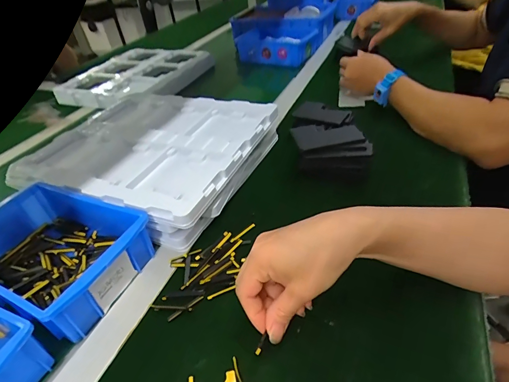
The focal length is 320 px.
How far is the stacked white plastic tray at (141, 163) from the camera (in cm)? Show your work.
Endpoints: (11, 163), (244, 182)
True span ≈ 37.8 cm
Apparent span = √((244 - 11)² + (182 - 163)²) = 234 px
Distance from the camera = focal length · true span / apparent span = 320 · 37.8 / 234 = 51.7 cm
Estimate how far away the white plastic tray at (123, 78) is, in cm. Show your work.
Endpoints: (53, 92), (214, 59)
True span ≈ 47.8 cm
Apparent span = √((214 - 53)² + (92 - 59)²) = 164 px
Distance from the camera = focal length · true span / apparent span = 320 · 47.8 / 164 = 93.3 cm
